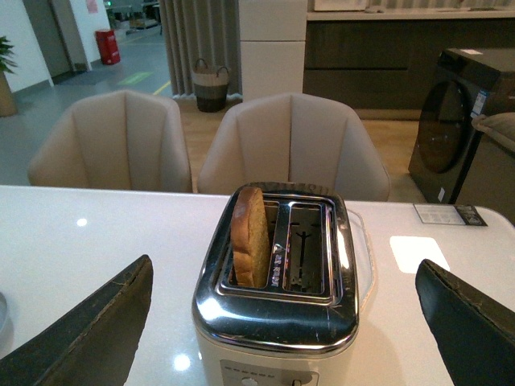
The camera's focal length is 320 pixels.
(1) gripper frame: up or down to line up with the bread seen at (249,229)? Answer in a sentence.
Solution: For pointing at the bread seen at (249,229), the required vertical shift in the tool frame is down.
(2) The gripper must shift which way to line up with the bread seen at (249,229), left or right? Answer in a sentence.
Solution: With respect to the fingers, the bread seen at (249,229) is located on the left.
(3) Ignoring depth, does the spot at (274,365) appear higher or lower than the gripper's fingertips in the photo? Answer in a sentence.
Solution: In the photo, the spot at (274,365) appears lower than the gripper's fingertips.
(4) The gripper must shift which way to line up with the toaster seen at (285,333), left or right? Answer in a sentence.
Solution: With respect to the fingers, the toaster seen at (285,333) is located on the right.
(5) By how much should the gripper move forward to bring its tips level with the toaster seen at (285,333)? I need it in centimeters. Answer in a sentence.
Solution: Moving straight along its axis, the tool tip reaches the level of the toaster seen at (285,333) after 9.1 cm.
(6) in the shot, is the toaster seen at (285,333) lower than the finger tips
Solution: Yes.
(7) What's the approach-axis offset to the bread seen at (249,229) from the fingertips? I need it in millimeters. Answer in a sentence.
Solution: Ignoring sideways offset, the bread seen at (249,229) is ahead of the fingertips along the gripper's pointing direction by 188 mm.
